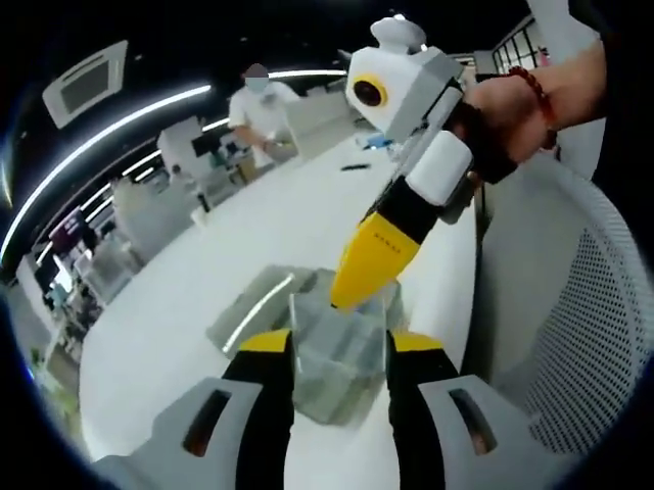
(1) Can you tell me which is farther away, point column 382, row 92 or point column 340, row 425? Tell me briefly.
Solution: Probably point column 340, row 425.
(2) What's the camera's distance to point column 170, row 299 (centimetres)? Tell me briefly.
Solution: Its depth is about 42.5 cm.
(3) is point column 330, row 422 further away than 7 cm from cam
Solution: Yes.
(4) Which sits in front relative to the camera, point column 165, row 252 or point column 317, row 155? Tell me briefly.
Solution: Pretty sure it's point column 165, row 252.
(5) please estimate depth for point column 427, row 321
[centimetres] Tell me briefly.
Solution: Roughly 21.9 cm.
